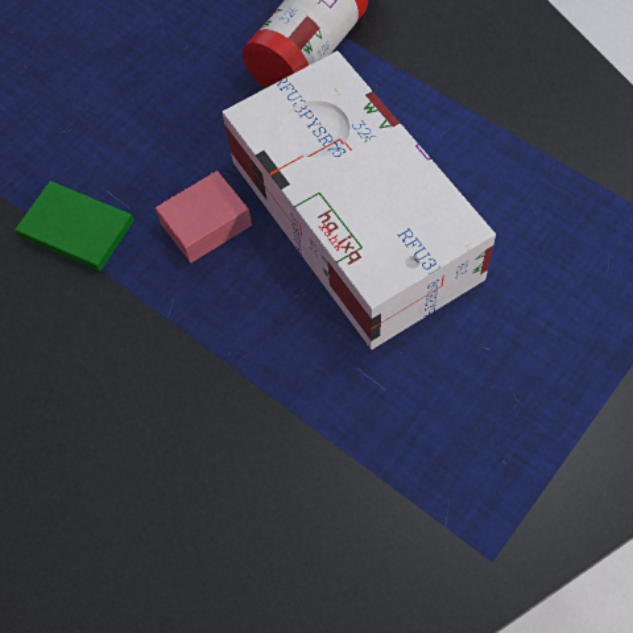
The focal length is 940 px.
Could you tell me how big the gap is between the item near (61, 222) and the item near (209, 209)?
~0.8 inches.

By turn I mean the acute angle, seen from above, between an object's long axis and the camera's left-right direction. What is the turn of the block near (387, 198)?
~57°.

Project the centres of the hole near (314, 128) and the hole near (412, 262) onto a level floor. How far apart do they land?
~4.7 inches.

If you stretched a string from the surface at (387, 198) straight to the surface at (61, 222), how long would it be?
~9.1 inches.

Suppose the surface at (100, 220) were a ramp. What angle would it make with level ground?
~0°.

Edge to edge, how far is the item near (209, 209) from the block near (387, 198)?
~0.6 inches.

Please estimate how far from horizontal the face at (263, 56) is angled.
~90°.

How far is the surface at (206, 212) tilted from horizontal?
~0°.

